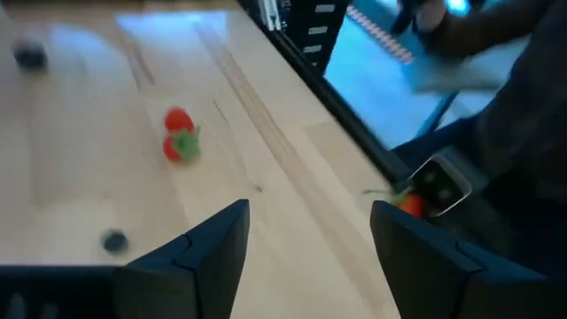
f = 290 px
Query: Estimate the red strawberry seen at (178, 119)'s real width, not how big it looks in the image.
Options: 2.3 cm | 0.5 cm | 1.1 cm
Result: 2.3 cm
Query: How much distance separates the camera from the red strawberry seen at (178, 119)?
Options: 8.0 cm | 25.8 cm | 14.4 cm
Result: 25.8 cm
